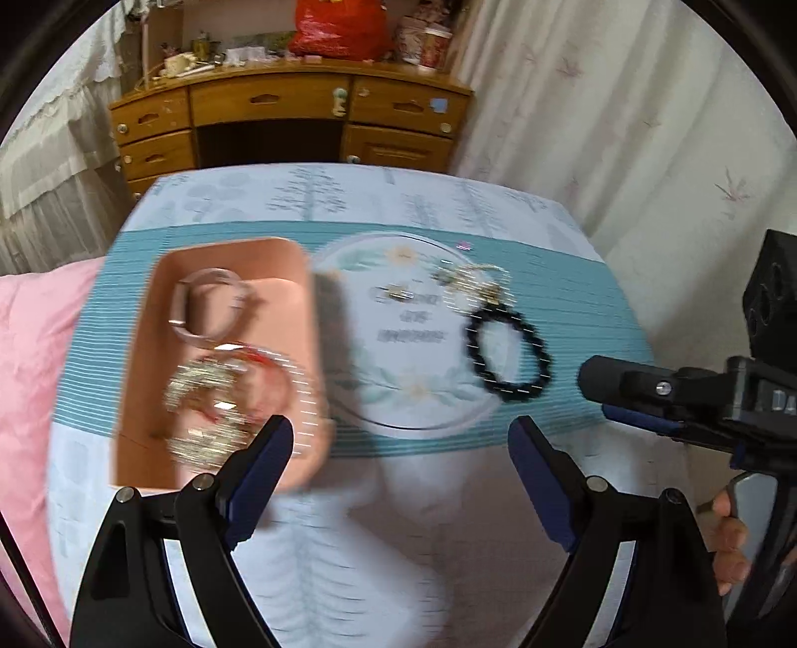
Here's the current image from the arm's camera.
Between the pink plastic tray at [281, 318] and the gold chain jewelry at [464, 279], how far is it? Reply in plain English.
Approximately 172 mm.
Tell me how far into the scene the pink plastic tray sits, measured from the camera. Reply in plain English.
Approximately 223 mm.
